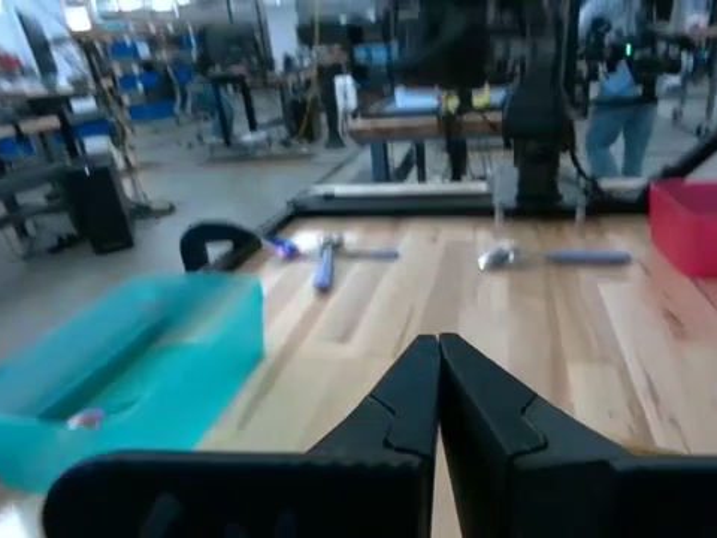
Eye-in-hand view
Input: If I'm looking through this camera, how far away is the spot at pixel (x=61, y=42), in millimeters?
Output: Around 4167 mm
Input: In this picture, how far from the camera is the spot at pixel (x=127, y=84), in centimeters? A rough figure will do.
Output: Around 477 cm
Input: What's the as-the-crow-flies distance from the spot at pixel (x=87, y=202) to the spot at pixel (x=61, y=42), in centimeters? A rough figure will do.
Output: Around 172 cm
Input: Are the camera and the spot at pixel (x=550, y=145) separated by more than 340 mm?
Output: Yes
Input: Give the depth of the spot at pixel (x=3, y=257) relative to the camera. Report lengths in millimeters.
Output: Around 3631 mm
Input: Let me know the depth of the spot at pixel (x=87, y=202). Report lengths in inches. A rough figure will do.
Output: Around 134 in
